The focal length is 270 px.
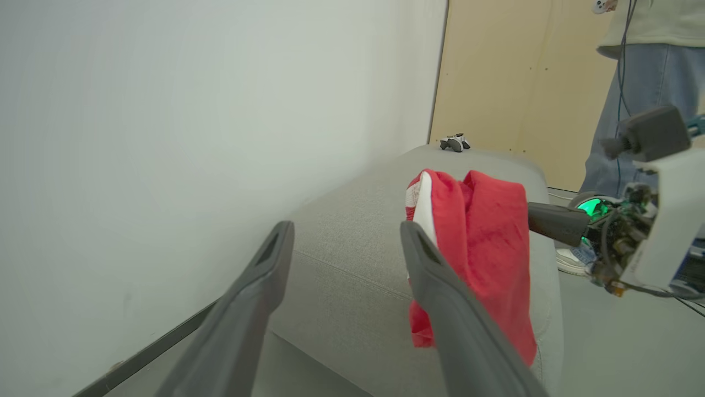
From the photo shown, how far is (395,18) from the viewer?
1253mm

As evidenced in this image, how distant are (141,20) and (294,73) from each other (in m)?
0.413

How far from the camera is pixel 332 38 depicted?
3.067 feet

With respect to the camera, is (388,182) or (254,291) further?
(388,182)

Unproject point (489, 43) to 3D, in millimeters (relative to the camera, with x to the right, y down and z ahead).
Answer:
(826, -890, 1595)

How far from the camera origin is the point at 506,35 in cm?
154.6

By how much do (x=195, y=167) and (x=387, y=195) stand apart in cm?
47.5

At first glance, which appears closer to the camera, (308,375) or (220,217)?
(308,375)

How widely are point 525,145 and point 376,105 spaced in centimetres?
106.1

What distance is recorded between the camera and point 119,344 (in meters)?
0.585

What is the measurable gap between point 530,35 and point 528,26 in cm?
5.0

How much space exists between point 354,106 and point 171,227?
2.667 feet

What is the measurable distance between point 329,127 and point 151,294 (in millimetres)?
750

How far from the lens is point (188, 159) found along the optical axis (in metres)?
0.630

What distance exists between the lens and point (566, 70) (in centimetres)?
148.0

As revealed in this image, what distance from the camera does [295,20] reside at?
784mm

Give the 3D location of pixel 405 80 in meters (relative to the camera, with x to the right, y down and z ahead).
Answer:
(0.295, -0.616, 1.494)

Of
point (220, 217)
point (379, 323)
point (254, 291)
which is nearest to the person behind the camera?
point (254, 291)

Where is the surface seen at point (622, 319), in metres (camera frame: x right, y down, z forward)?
(0.829, 0.393, 0.784)

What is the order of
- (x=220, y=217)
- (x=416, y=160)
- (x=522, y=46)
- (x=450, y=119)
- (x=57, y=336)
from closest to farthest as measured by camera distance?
(x=57, y=336) < (x=220, y=217) < (x=416, y=160) < (x=522, y=46) < (x=450, y=119)

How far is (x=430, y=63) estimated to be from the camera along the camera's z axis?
1707 mm

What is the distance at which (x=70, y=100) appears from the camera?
0.437 m

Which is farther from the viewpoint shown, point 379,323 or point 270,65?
point 270,65
